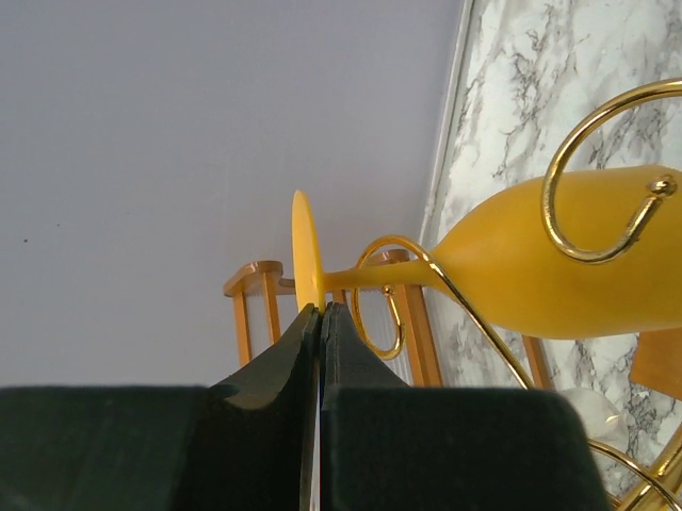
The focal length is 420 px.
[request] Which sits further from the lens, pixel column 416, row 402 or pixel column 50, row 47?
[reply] Pixel column 50, row 47 is further away.
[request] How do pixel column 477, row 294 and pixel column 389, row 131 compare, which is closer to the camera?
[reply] Going with pixel column 477, row 294.
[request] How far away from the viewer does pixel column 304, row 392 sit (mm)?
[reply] Roughly 74 millimeters.
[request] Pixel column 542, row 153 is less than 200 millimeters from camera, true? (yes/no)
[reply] No.
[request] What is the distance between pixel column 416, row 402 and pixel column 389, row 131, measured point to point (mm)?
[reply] 581 millimeters or so.
